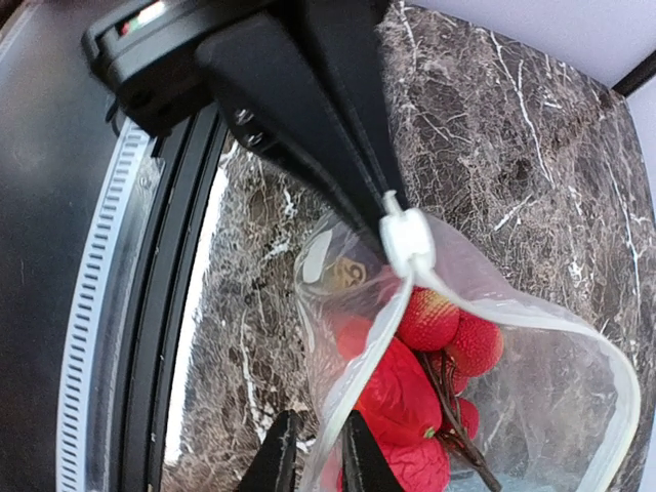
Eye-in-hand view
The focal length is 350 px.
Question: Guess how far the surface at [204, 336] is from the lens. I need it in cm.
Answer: 31.6 centimetres.

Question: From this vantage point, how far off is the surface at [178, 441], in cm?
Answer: The depth is 28.8 centimetres.

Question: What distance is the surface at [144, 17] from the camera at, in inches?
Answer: Depth: 2.6 inches.

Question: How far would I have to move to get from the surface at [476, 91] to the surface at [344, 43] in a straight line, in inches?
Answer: Somewhere around 17.3 inches.

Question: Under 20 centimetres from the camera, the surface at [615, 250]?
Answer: nope

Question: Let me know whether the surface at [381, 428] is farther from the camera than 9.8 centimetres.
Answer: yep

